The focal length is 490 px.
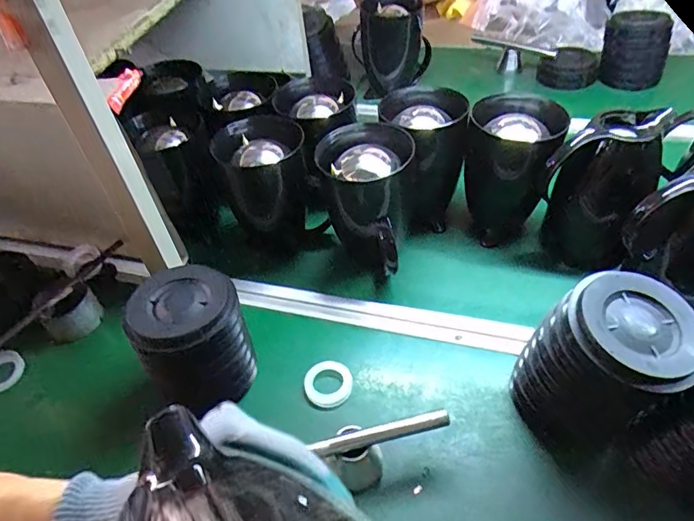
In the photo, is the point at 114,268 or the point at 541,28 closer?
the point at 114,268

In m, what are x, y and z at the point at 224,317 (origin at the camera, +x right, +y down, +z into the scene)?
(-0.131, 0.061, 0.523)

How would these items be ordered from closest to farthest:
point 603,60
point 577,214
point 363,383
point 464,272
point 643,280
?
point 643,280
point 363,383
point 577,214
point 464,272
point 603,60

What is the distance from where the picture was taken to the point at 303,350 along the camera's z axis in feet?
2.11

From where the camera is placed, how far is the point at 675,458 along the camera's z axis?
0.48 meters

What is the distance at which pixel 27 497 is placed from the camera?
0.28 metres

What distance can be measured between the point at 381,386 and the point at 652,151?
44.4 cm

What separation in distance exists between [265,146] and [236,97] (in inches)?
6.23

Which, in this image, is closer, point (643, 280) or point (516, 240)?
point (643, 280)

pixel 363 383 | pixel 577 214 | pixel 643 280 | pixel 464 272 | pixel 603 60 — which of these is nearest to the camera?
pixel 643 280

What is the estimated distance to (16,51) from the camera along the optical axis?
0.56 m

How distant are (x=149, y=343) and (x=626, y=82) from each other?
1.08 m

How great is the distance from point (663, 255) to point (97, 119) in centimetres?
68.0

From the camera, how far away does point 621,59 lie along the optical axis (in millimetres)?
1043

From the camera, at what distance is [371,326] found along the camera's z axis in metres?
0.67

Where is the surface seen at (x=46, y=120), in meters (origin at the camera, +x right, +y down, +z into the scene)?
(-0.369, -0.171, 0.604)

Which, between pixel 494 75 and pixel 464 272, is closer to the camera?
pixel 464 272

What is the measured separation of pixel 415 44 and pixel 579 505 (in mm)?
917

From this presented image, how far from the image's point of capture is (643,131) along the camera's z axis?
618mm

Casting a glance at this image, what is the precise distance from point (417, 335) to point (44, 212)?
2.105ft

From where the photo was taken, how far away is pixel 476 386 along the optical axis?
0.59 meters

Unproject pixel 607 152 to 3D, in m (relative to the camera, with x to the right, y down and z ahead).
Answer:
(0.332, -0.137, 0.626)

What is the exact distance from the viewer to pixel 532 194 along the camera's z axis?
731mm
